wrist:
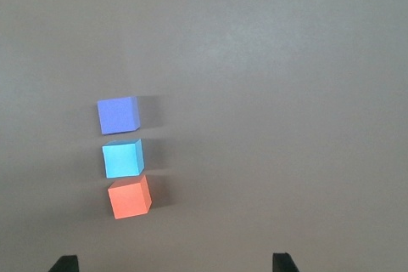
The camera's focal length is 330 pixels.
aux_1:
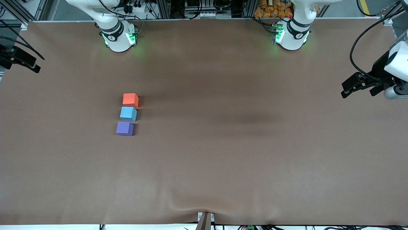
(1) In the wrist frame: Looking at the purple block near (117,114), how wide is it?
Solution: 6.9 centimeters
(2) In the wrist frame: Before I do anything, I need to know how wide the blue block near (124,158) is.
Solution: 7.1 centimeters
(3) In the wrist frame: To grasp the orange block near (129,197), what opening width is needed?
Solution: 7.4 centimeters
